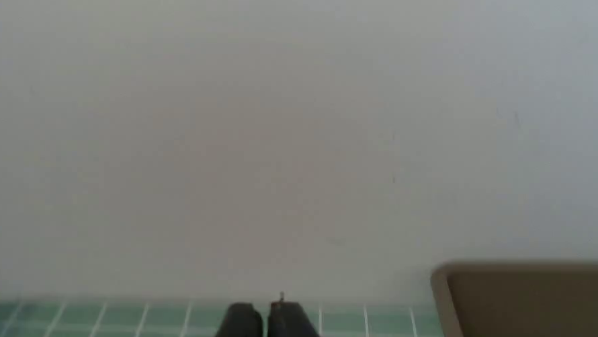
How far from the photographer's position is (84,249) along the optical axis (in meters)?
0.58

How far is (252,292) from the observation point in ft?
1.96

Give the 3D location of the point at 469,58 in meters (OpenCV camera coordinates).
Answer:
(0.130, -0.084, 0.485)

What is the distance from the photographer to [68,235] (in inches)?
22.37

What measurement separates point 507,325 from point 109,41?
1.429ft

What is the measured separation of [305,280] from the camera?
1.948 ft

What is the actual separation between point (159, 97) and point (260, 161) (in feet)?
0.33

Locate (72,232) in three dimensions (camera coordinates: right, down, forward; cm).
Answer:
(-21.7, 6.1, 56.6)

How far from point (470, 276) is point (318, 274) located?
0.14m

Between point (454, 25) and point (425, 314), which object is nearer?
point (454, 25)

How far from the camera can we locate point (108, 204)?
0.55 m

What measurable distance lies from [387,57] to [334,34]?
0.149ft

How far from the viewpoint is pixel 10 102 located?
0.51m

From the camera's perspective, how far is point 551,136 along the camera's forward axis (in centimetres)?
51.5

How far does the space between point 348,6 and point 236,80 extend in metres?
0.10

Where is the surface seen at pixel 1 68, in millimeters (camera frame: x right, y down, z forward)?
(-247, -83, 493)

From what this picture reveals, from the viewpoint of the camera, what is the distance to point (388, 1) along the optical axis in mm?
464

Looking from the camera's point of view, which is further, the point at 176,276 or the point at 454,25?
the point at 176,276

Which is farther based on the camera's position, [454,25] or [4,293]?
[4,293]

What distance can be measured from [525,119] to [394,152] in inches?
4.14

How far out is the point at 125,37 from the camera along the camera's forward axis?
0.48m
